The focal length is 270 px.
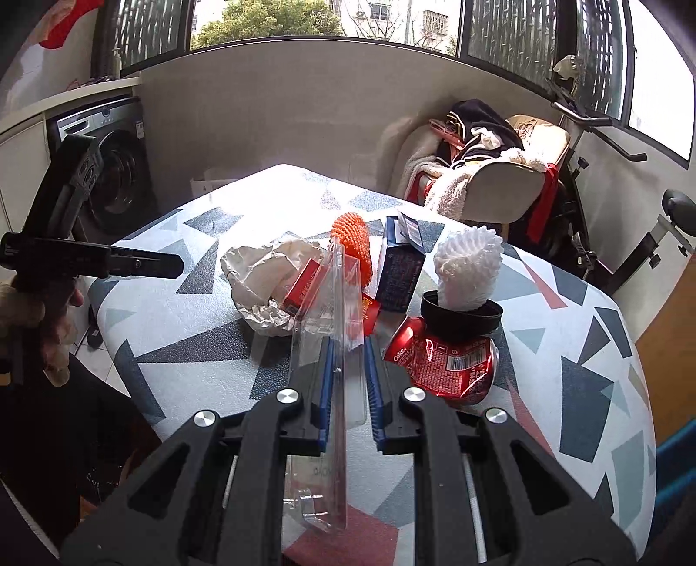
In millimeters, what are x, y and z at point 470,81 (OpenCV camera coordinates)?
(589, -950, 926)

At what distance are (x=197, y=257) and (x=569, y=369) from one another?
0.54 metres

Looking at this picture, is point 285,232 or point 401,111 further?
point 401,111

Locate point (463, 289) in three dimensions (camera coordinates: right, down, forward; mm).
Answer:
(99, 8, 215)

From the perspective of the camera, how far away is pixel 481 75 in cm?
89.8

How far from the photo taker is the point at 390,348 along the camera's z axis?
0.21m

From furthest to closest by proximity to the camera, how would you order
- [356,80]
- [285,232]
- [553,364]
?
[356,80] → [285,232] → [553,364]

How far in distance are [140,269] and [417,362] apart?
0.23 metres

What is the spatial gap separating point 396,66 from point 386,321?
1.18m

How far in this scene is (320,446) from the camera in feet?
0.21

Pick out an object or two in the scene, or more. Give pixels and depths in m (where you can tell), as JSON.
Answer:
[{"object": "crushed can", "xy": [448, 362], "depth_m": 0.221}, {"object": "clear plastic package", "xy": [335, 314]}, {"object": "orange foam net", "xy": [355, 244]}, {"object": "patterned table", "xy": [587, 383]}, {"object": "blue box", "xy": [398, 279], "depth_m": 0.279}]

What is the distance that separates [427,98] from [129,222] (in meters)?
1.52

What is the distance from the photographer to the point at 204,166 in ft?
3.71

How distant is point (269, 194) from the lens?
0.54 meters

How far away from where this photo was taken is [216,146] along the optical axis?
42.49 inches

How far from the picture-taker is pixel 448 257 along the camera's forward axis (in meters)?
0.21

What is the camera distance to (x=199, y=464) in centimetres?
4.6

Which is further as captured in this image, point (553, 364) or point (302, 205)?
point (302, 205)
